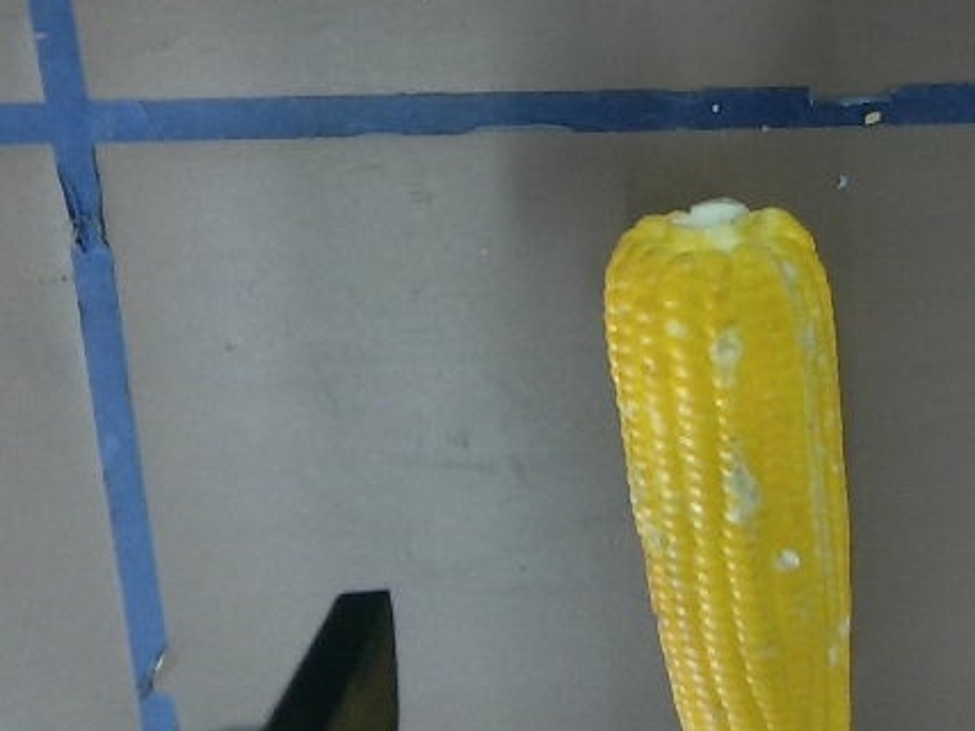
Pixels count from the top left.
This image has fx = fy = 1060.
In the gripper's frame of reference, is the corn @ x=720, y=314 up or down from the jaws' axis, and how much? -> up by 0.033 m
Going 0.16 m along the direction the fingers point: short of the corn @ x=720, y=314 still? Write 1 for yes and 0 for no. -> 0
